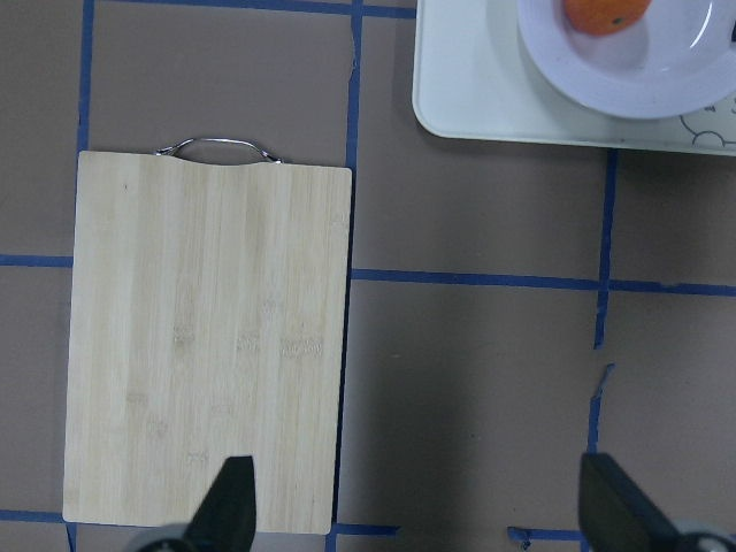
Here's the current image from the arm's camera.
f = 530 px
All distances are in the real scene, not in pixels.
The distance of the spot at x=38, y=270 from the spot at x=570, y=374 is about 49.3 centimetres.
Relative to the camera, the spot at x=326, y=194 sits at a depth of 47.0 centimetres.
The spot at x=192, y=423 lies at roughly 47.3 centimetres from the camera.
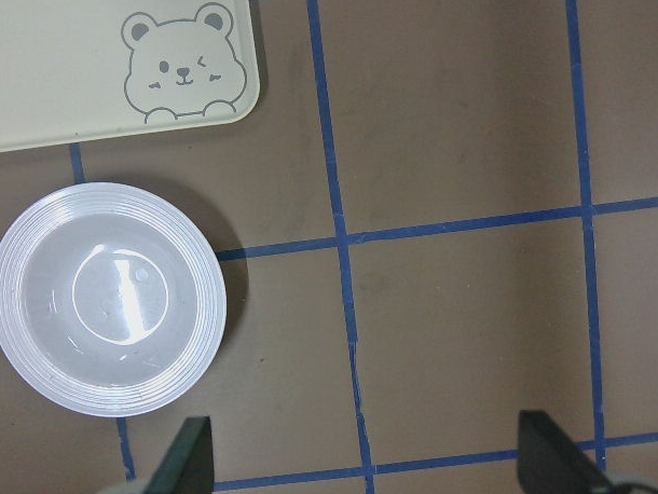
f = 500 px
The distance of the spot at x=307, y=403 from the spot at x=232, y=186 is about 23.0 centimetres.
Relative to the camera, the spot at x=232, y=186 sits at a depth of 48.0 centimetres.
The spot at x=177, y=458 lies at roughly 12.1 centimetres from the camera.
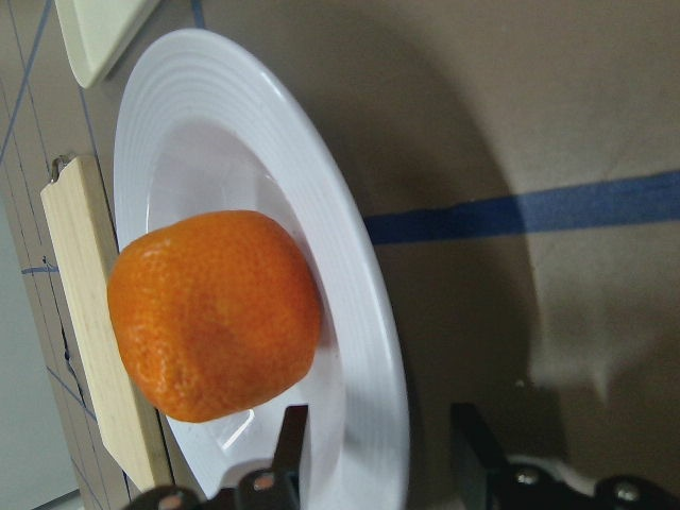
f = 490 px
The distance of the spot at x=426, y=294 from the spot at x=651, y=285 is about 6.2 centimetres.
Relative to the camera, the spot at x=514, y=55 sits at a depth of 11.4 centimetres.
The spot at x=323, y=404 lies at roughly 19.8 centimetres from the camera.
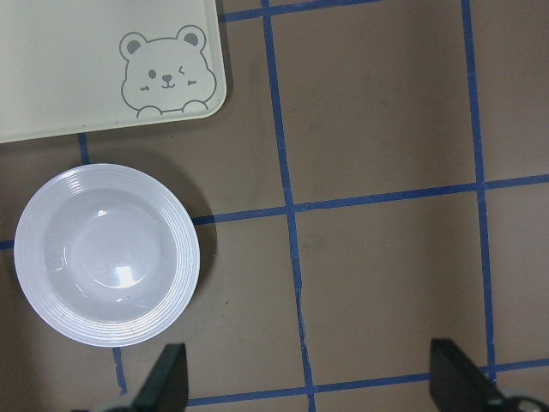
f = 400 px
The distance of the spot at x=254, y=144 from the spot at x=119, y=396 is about 37.6 centimetres.
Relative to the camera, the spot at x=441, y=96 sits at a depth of 48.0 centimetres.
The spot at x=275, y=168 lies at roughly 49.2 centimetres from the camera.
